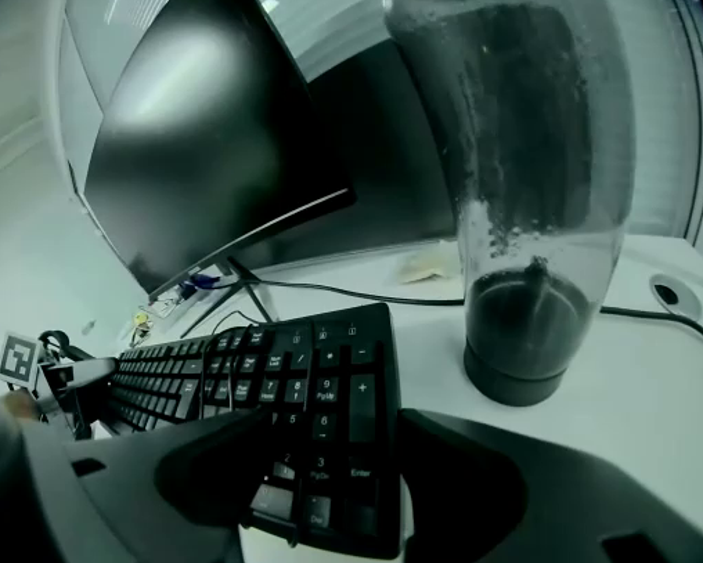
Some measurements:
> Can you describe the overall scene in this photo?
A gripper with two dark fingers is held over a white desk with a black keyboard and a clear container holding some dark contents. Dark monitors stand behind them, and a black cable runs across the desk. Some small items and a black-and-white square marker are visible on the left.
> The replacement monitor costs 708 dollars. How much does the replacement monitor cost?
The replacement monitor costs 708 dollars.
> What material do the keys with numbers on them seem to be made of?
Black plastic
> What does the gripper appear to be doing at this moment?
Reaching over the desk items
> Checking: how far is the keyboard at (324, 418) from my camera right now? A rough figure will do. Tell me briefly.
Roughly 86 mm from the viewpoint.
